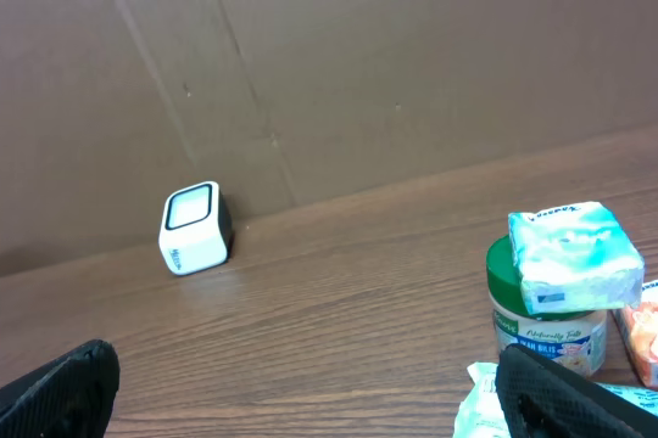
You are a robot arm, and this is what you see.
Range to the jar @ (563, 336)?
22 centimetres

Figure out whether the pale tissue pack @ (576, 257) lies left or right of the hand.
right

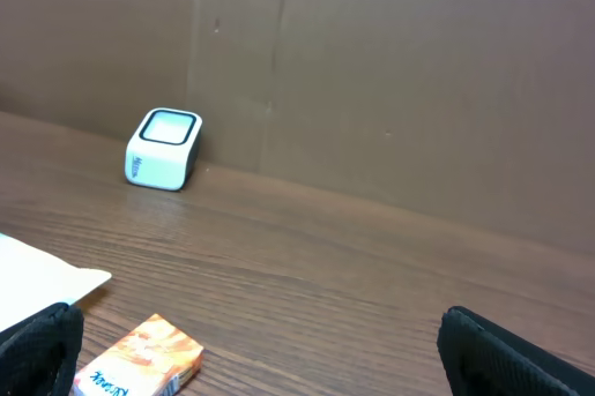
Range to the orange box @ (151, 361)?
26 centimetres

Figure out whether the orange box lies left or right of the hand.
left

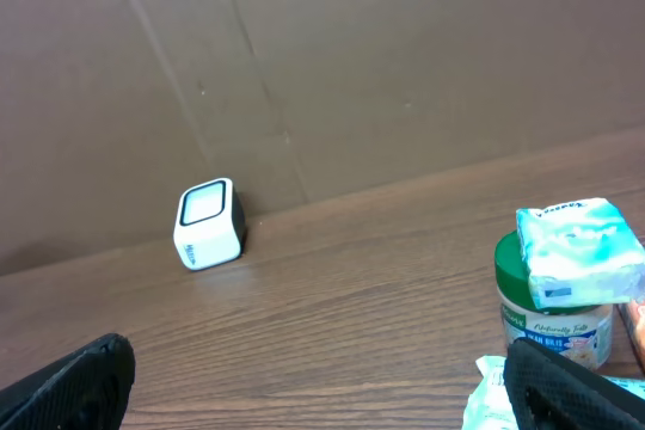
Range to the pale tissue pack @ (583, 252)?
20 centimetres

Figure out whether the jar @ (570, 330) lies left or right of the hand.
right

